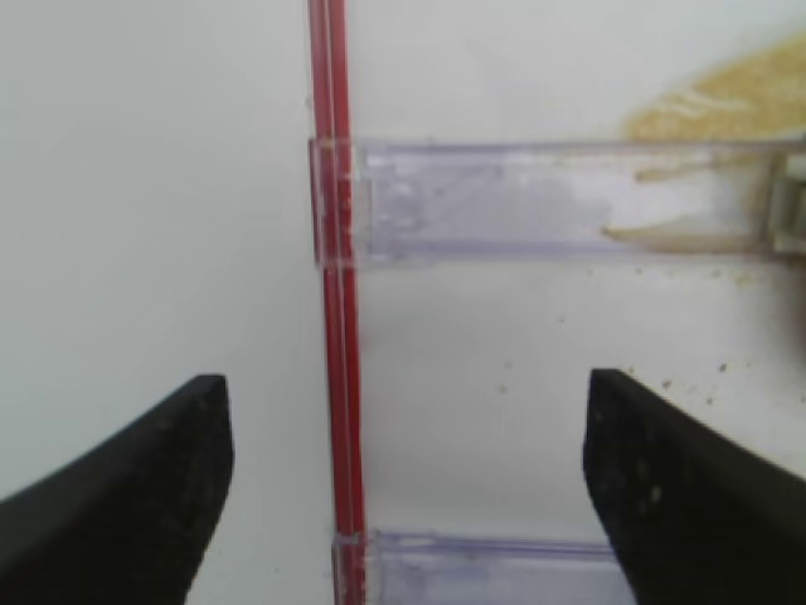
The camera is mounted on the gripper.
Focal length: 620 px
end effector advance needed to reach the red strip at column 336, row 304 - 8 cm.
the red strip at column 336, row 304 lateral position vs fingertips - 2 cm left.
